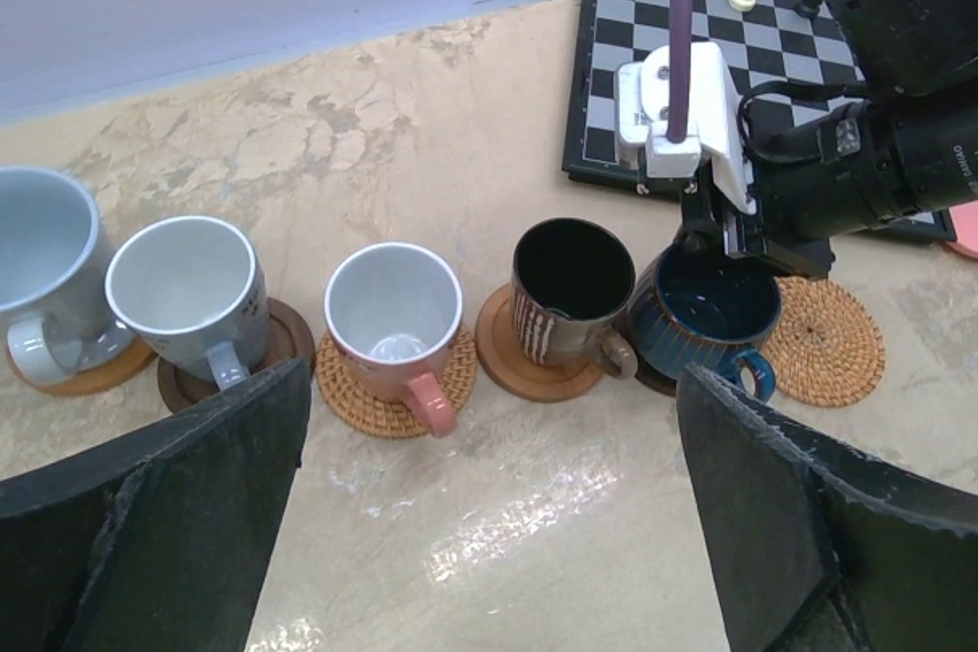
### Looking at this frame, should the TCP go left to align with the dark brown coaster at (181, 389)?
yes

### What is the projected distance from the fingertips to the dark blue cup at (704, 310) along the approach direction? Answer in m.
0.166 metres

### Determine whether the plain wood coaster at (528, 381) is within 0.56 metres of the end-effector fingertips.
yes

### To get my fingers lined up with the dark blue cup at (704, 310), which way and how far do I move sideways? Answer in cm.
right: 12.2 centimetres

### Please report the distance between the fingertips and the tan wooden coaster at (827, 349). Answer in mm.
362 millimetres

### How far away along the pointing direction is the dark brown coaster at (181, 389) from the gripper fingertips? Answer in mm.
114 millimetres

